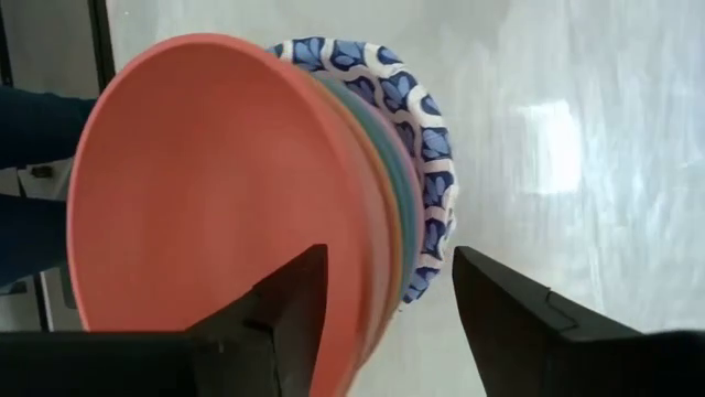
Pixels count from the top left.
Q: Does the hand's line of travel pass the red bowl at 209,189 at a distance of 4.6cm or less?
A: no
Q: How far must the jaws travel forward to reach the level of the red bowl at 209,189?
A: approx. 9.6cm
